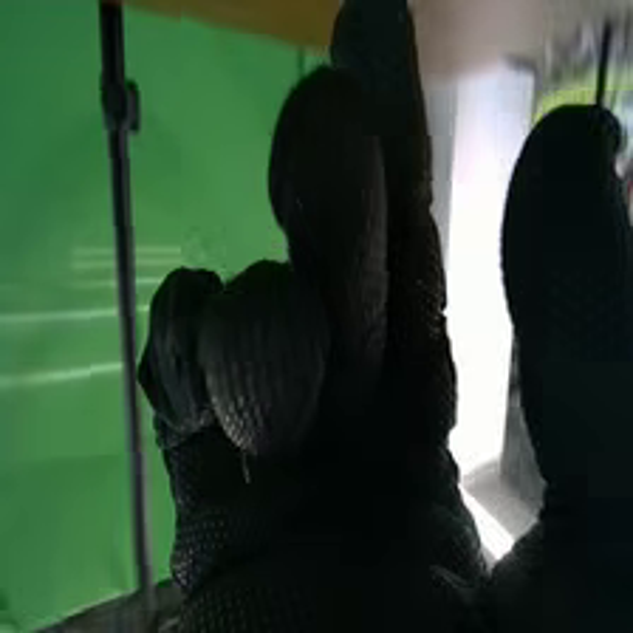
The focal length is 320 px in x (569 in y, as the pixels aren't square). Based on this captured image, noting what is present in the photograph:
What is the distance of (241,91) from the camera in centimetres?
118.6

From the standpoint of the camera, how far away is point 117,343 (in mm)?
1159

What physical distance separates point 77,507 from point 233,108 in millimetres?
993

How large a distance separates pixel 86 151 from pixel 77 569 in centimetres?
84.7

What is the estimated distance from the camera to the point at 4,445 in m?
1.034

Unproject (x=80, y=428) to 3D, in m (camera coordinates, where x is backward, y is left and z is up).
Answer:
(-1.129, 0.854, -0.229)

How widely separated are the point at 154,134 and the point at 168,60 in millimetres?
148

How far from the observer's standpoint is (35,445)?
1.073m

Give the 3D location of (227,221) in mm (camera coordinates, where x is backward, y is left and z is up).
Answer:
(-1219, 352, 199)

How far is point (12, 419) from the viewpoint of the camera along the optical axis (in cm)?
103.8

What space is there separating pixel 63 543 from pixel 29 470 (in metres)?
0.189

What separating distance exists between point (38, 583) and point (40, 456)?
261 mm

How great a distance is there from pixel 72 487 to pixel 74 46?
33.39 inches

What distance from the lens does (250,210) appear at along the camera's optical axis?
1.251m

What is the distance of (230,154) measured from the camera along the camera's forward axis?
1.192 metres

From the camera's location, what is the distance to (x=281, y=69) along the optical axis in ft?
4.093

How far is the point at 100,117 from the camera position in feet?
3.497

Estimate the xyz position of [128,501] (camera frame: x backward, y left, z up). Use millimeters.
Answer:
(-1220, 736, -406)
